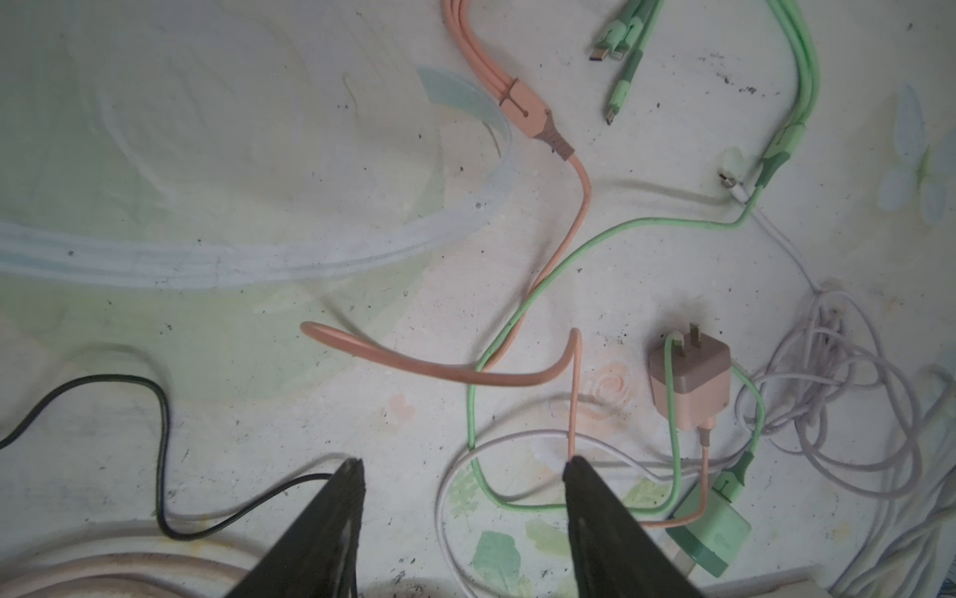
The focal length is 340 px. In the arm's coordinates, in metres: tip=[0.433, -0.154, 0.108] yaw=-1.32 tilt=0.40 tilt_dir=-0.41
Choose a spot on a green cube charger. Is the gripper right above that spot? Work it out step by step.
Green cube charger: at (712, 538)
Where the gripper would land: (419, 359)
Error right in the picture ≈ 0.199 m
Error up in the picture ≈ -0.134 m
Picture right, in the arm's axes = (cos(yaw), sin(yaw)) = (cos(-1.32), sin(-1.32)) = (0.248, -0.969)
Picture up, in the arm's axes = (-sin(yaw), cos(yaw)) = (0.969, 0.248)
Move = error right × picture right + error up × picture up = 0.199 × (0.248, -0.969) + (-0.134) × (0.969, 0.248) = (-0.080, -0.226) m
Goal = tip + move = (0.433, -0.154) + (-0.080, -0.226) = (0.353, -0.380) m
Length of the move = √((-0.080)² + (-0.226)²) = 0.240 m
Lined up (within 0.02 m)? 0.240 ≥ 0.02, so no
